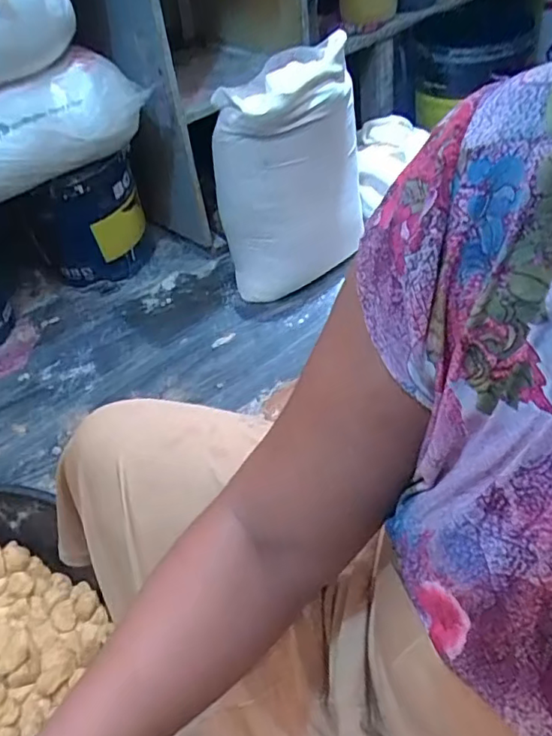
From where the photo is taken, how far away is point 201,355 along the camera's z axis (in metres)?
1.21

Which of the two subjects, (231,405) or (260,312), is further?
(260,312)

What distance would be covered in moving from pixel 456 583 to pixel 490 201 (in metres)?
0.18

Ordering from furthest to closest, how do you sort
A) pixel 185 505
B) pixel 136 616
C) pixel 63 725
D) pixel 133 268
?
1. pixel 133 268
2. pixel 185 505
3. pixel 136 616
4. pixel 63 725

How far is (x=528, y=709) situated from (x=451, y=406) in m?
0.15

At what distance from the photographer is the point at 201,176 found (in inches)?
47.47

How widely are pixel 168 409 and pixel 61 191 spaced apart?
770mm

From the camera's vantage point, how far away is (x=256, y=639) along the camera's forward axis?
0.35 metres

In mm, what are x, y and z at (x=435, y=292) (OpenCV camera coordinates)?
(69, -32, 245)

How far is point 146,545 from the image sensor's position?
47.7 cm

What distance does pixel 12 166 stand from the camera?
3.402 feet

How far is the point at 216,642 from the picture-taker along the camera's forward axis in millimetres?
342

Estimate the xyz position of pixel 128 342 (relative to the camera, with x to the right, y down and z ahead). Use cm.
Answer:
(-32.5, -5.7, 127.1)

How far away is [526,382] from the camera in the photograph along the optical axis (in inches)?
9.06

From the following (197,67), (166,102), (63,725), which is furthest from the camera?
(197,67)

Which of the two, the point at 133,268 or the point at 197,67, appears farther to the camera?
the point at 133,268

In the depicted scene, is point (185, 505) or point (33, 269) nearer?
point (185, 505)

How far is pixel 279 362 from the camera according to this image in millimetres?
1189

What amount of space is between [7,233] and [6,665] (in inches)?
33.00

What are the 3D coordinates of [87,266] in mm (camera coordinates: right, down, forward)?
(-454, -243, 1385)

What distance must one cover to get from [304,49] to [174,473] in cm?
102.1

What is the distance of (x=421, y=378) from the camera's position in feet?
0.88

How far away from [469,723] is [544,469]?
0.578ft
